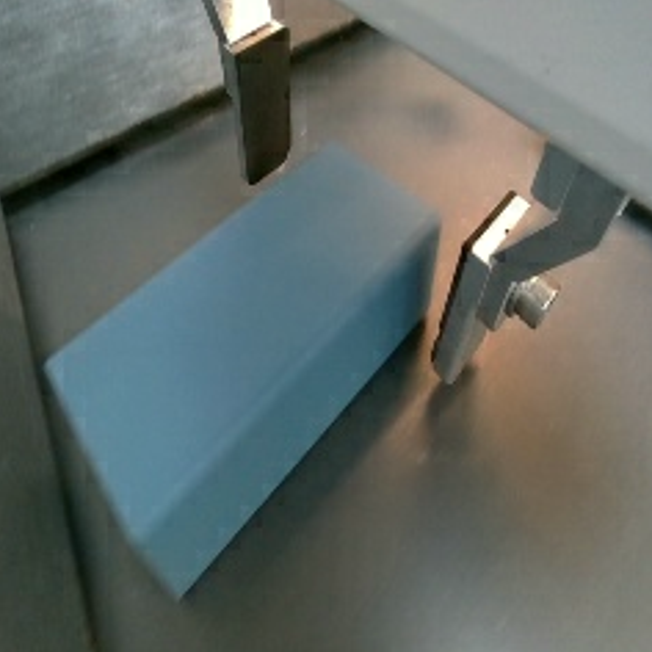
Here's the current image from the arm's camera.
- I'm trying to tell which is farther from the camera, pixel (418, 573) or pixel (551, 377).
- Pixel (551, 377).
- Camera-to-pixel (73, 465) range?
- 4.9 in.
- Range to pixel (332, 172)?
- 5.5 in.
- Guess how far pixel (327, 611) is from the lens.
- 4.1 in.
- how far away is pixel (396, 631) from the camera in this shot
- 4.0 in.
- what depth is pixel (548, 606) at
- 4.0 in.
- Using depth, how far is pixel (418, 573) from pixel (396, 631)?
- 0.5 in.
